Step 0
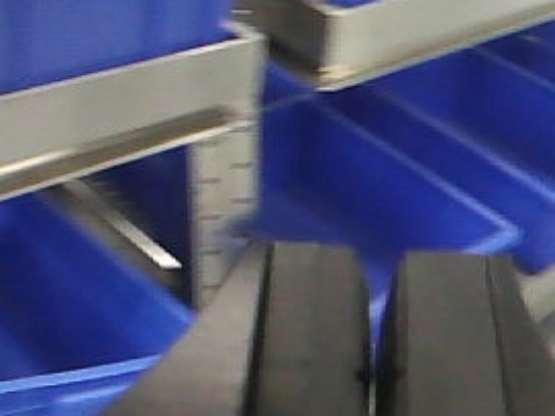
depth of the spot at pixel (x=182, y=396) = 0.092 m
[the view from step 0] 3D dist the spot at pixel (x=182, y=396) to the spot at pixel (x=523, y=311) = 0.041 m
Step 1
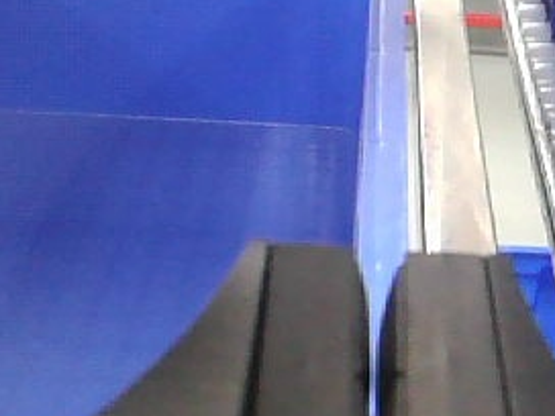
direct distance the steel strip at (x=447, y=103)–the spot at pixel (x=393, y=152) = 0.325 m
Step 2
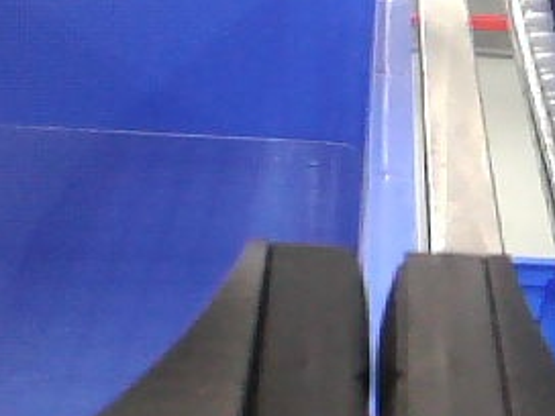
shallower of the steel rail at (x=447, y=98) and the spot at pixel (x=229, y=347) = the spot at pixel (x=229, y=347)
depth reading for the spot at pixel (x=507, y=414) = 0.090 m
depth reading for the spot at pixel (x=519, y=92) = 0.735 m
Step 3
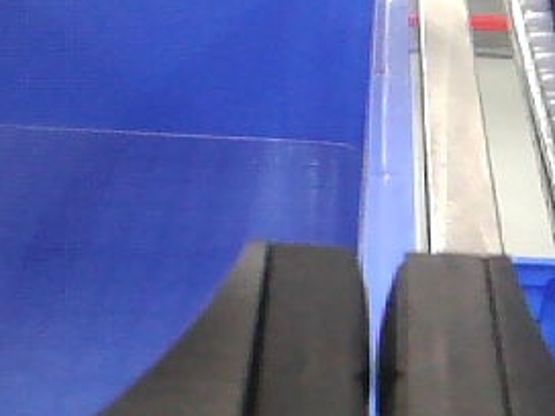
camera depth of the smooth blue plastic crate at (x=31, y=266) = 0.533 m
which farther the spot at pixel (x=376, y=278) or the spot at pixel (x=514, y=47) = the spot at pixel (x=514, y=47)
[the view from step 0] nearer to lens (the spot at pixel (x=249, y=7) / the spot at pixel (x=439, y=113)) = the spot at pixel (x=249, y=7)
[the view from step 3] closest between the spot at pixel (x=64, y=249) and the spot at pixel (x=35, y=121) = the spot at pixel (x=64, y=249)
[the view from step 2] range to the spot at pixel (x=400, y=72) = 0.380 m
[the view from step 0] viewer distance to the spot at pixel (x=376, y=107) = 1.928 m
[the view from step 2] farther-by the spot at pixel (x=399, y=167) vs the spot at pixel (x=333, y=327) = 0.219 m
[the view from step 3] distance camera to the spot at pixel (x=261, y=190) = 0.583 m
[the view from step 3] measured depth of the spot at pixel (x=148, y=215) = 0.567 m
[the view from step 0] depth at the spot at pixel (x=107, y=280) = 1.310 m
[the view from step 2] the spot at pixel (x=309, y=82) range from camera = 0.598 m
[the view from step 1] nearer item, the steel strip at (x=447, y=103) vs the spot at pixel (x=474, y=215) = the spot at pixel (x=474, y=215)
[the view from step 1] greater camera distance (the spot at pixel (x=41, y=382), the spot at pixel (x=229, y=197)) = the spot at pixel (x=229, y=197)
